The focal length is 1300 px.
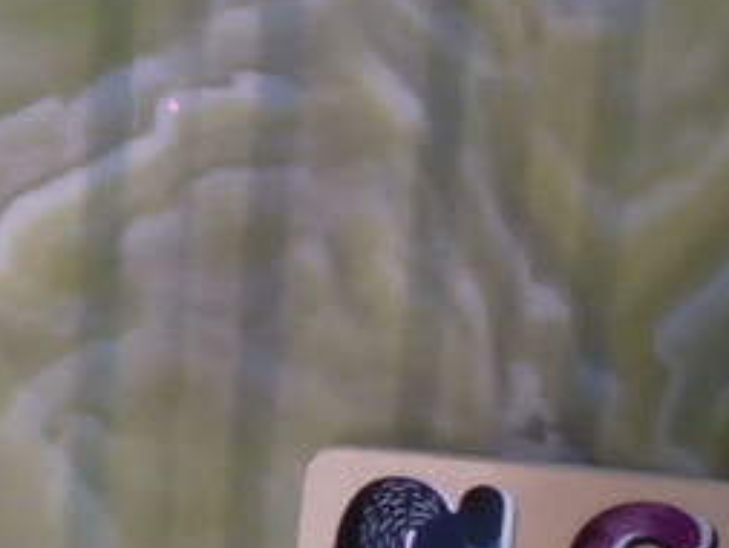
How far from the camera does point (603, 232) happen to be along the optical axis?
30.7 cm

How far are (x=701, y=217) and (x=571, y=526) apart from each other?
0.080m

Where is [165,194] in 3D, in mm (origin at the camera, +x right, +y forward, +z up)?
(-48, 317, 19)

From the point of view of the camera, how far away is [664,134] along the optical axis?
30.5cm

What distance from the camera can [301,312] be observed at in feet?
1.037

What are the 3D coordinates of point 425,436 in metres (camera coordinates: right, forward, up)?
(0.015, 0.315, -0.040)

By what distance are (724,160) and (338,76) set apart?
0.304 feet

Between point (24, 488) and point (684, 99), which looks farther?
point (24, 488)

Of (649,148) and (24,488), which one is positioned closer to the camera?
(649,148)

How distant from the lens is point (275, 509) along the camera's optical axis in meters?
0.320

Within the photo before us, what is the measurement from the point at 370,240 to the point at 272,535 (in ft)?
0.252

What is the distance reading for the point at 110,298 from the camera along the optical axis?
1.051ft

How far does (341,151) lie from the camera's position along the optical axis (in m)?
0.312

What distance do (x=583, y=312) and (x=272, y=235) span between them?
0.077 meters

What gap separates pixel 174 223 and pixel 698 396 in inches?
5.23

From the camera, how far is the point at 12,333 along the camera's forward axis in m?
0.324

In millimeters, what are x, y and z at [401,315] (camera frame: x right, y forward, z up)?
(9, 313, -10)

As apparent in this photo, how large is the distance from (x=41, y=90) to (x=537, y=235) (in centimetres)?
12.3

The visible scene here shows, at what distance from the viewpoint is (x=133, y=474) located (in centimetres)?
32.3

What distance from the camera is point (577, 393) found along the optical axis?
0.310m
